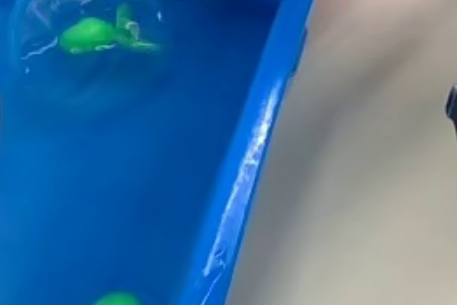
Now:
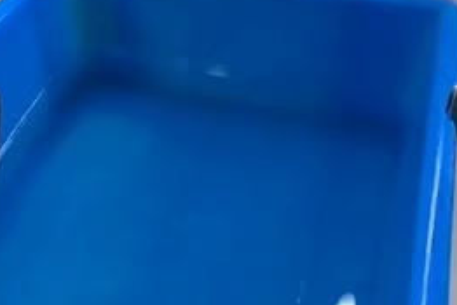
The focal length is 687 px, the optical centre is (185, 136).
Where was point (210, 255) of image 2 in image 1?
[82, 112]
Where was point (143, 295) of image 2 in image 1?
[12, 143]
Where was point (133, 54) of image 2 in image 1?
out of view
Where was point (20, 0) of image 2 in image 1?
out of view
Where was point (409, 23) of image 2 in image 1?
out of view
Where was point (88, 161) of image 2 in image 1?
out of view
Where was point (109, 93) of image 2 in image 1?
out of view
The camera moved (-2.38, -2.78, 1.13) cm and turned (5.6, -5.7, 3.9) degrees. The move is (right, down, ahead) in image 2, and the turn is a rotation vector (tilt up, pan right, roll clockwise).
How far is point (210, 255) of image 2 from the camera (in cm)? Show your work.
Match in image 1: (82, 112)
Lens distortion: small
Without the rotation = (82, 112) rotated by (-5.6, 5.7, -3.9) degrees = (152, 184)
Shift in y = 184 - 255 = -71 px
Pixels from centre = 184 - 136 = 48 px
Depth = (focal length * move down - pixels from centre * move ahead) / shift = (687 * (-2.78) - 48 * 1.13) / (-71) = (-1909.86 - 54.24) / (-71) = -1964.1 / (-71) = 27.7 cm
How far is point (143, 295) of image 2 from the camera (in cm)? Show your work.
Match in image 1: (12, 143)
Lens distortion: small
Without the rotation = (12, 143) rotated by (-5.6, 5.7, -3.9) degrees = (85, 219)
Shift in y = 219 - 295 = -76 px
Pixels from centre = 219 - 136 = 83 px
Depth = (focal length * move down - pixels from centre * move ahead) / shift = (687 * (-2.78) - 83 * 1.13) / (-76) = (-1909.86 - 93.79) / (-76) = -2003.65 / (-76) = 26.4 cm
